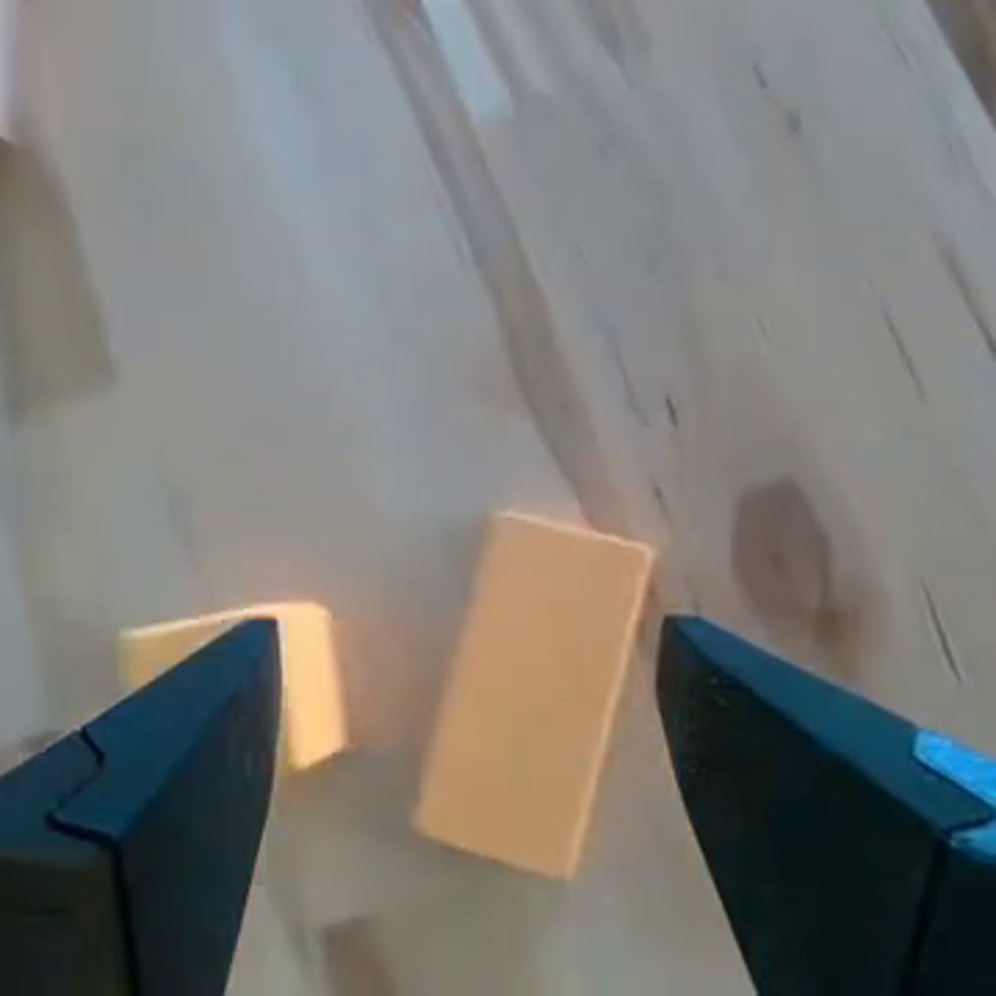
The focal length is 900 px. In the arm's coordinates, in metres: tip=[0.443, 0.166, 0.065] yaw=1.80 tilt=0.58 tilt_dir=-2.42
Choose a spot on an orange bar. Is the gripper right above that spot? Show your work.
Orange bar: pixel (535, 690)
Spot straight below the gripper: (535, 649)
Gap right in the picture: about 0.000 m
Gap up in the picture: about -0.007 m
Picture right, in the arm's axes = (cos(yaw), sin(yaw)) = (cos(1.80), sin(1.80)) = (-0.227, 0.974)
Picture up, in the arm's axes = (-sin(yaw), cos(yaw)) = (-0.974, -0.227)
Move = gap right * picture right + gap up * picture up = 0.000 * (-0.227, 0.974) + (-0.007) * (-0.974, -0.227) = (0.007, 0.002) m
New position = tip + move = (0.443, 0.166) + (0.007, 0.002) = (0.450, 0.168) m
Distance to move = sqrt(0.007^2 + 0.002^2) = 0.007 m
Lined up (within 0.02 m)? 0.007 < 0.02, so yes
